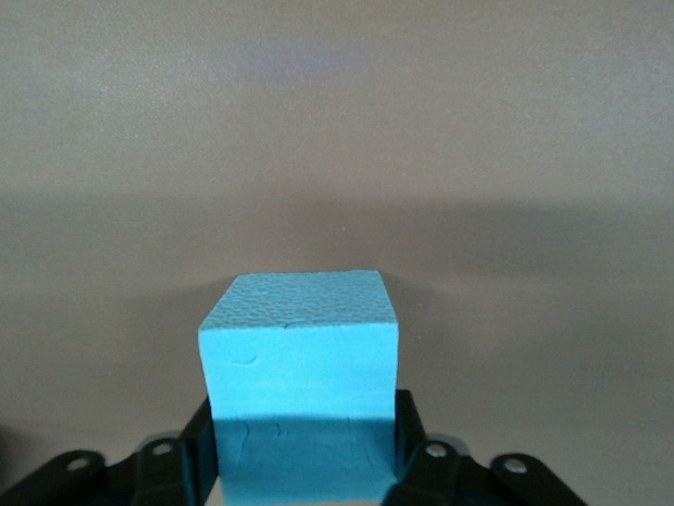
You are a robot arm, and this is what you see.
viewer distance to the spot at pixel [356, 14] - 15.4 cm
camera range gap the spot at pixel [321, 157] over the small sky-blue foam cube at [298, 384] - 3.7 cm
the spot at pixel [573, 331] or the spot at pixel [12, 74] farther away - the spot at pixel [573, 331]
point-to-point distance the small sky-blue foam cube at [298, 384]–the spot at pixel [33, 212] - 13.1 cm
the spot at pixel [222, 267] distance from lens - 17.5 cm
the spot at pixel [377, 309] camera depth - 13.4 cm
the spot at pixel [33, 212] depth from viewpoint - 16.9 cm
